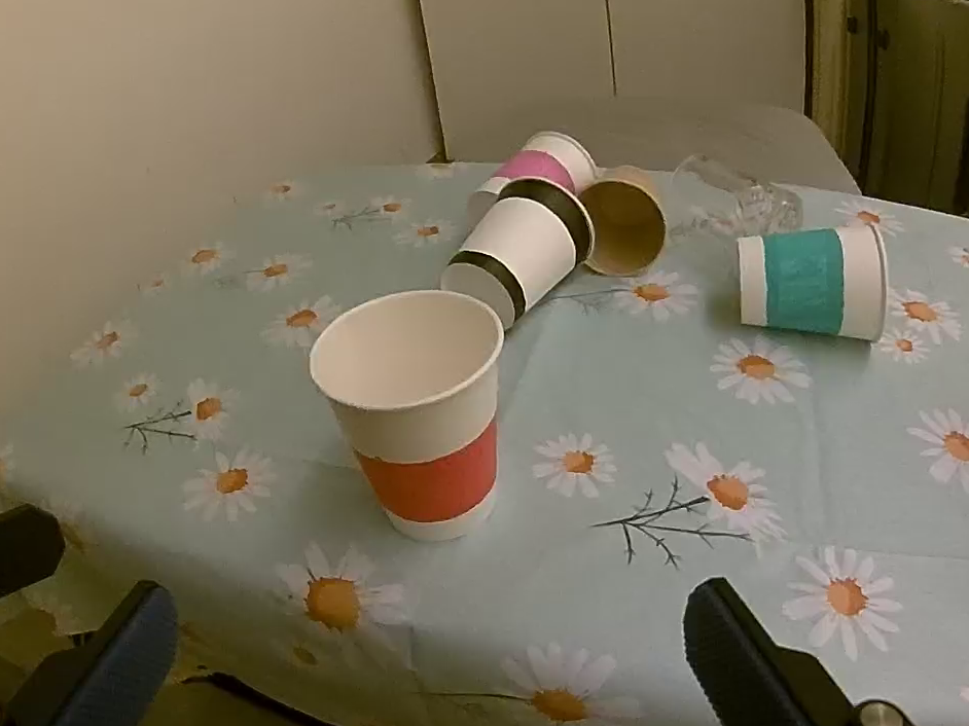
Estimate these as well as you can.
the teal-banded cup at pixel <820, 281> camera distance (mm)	298
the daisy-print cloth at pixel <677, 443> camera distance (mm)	294
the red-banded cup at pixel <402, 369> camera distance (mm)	254
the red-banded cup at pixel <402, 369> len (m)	0.101
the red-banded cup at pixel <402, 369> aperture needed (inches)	2.4
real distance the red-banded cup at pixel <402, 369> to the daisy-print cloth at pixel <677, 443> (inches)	5.6
